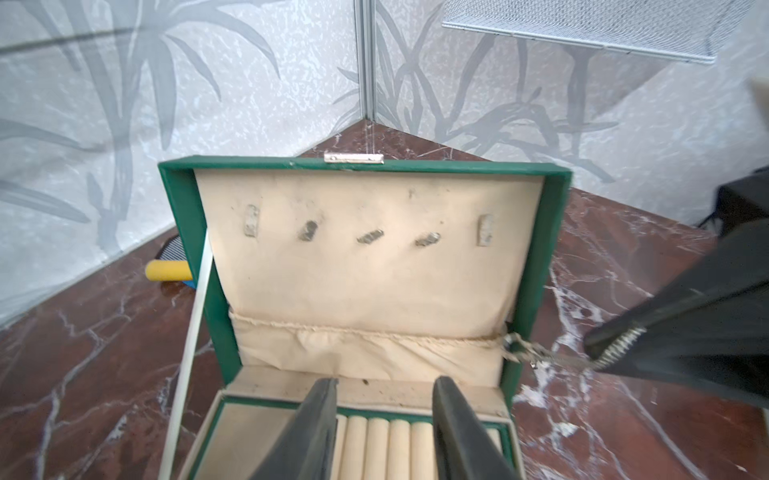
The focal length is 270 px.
wrist camera vertical offset from the tool axis to the jewelry box located at 180,199
A rough figure will do.
Answer:
Up 3 cm
5 cm forward along the gripper axis — would that still leave it short of the jewelry box located at 180,199? Answer yes or no.
Answer:
Yes
In the left-right direction, how far is the jewelry box located at 180,199 from the fingers? A rough figure will do.
Answer:
Left 13 cm
does the gripper's pointing line pass within 4.1 cm of the raised lid located at 366,266
Answer yes or no.
Answer:
Yes
